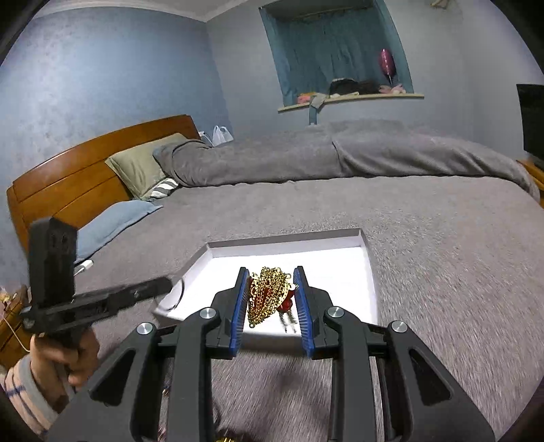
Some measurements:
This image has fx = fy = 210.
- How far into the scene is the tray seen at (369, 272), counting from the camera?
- 24.4 cm or so.
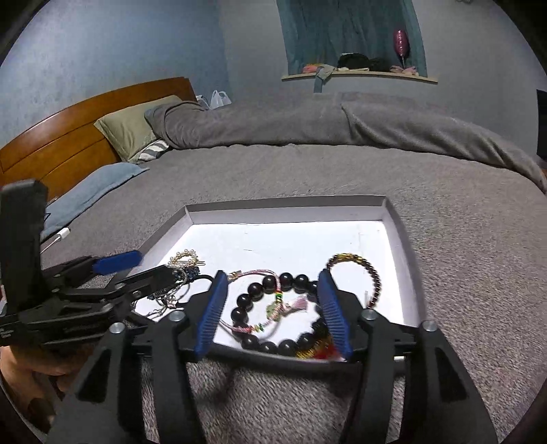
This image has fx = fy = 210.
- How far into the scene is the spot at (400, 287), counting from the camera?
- 15.4 cm or so.
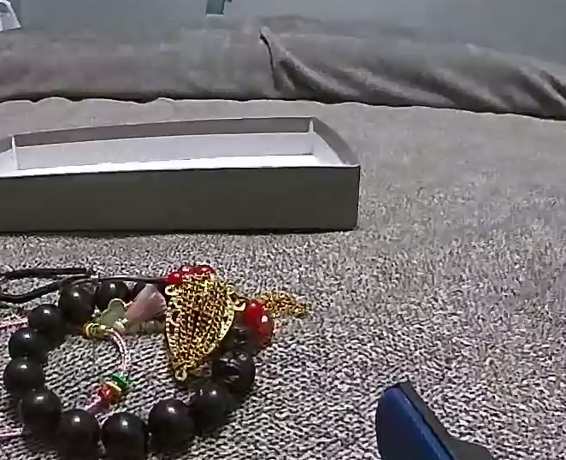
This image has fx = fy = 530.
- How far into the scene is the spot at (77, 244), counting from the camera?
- 28.0 cm or so.
